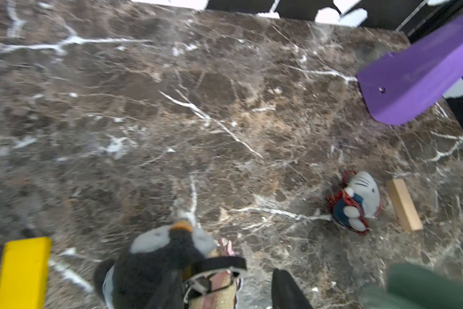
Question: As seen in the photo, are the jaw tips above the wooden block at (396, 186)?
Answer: No.

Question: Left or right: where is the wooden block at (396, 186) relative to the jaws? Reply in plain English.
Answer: With the gripper as reference, the wooden block at (396, 186) sits to the right.

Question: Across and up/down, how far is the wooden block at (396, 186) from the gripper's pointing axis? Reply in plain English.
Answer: Aligning the claw with the wooden block at (396, 186) in the gripper's own frame takes 27.1 cm to the right and 11.2 cm down.

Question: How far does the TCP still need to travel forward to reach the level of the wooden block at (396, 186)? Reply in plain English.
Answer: Depth-wise, along the approach, the wooden block at (396, 186) lies in front of the fingers by 22.9 cm.

